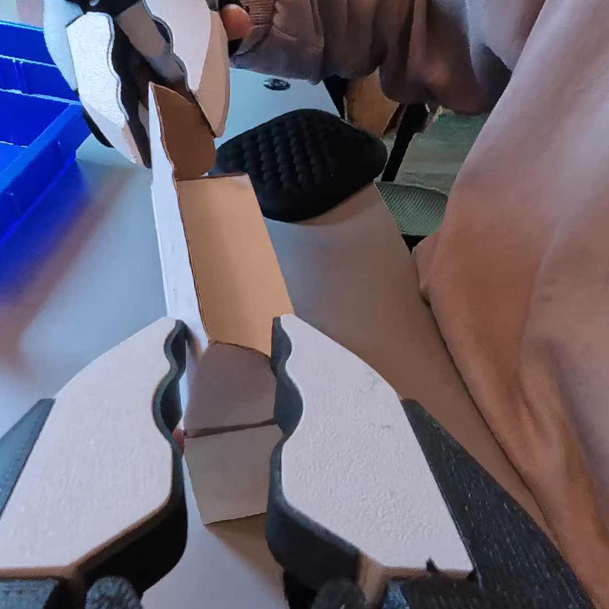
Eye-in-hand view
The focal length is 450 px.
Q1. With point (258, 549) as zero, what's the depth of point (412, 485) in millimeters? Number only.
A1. -142

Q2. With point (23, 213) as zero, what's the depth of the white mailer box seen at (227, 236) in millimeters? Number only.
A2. -140

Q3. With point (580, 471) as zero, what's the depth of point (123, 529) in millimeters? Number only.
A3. -225

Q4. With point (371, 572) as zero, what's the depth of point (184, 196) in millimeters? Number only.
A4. 125

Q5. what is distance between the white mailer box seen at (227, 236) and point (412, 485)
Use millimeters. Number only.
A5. 128

